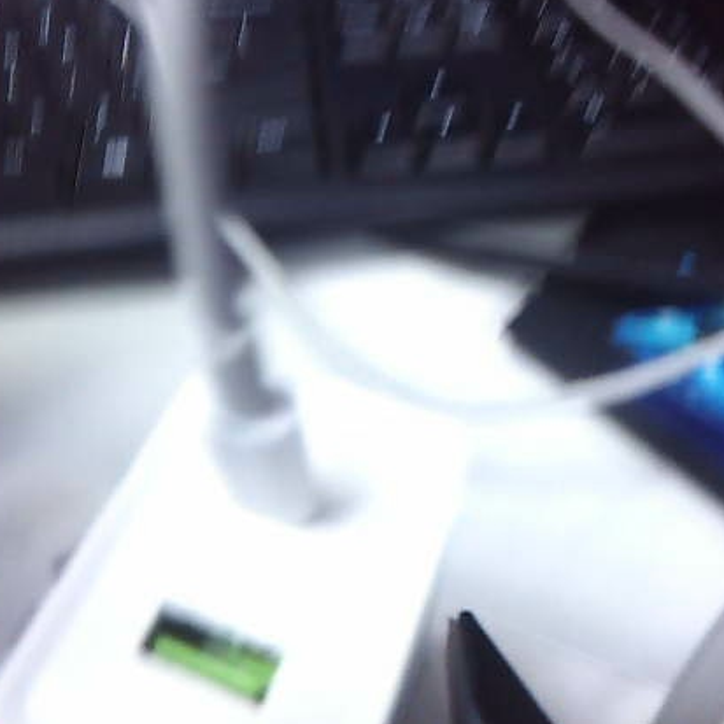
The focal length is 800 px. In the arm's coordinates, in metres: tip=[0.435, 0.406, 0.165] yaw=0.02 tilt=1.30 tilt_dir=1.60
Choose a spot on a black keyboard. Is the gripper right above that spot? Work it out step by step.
Black keyboard: at (400, 81)
Going straight down, the gripper lands at: (275, 634)
Offset right in the image: about 0.020 m
Offset up in the image: about 0.184 m
Image right, in the arm's axes = (cos(yaw), sin(yaw)) = (cos(0.02), sin(0.02)) = (1.000, 0.020)
Image up, in the arm's axes = (-sin(yaw), cos(yaw)) = (-0.020, 1.000)
Move = offset right * image right + offset up * image up = 0.020 * (1.000, 0.020) + 0.184 * (-0.020, 1.000) = (0.016, 0.184) m
Target = tip + move = (0.435, 0.406) + (0.016, 0.184) = (0.451, 0.590) m
Distance to move = sqrt(0.016^2 + 0.184^2) = 0.185 m
Lined up (within 0.02 m)? 0.185 >= 0.02, so no
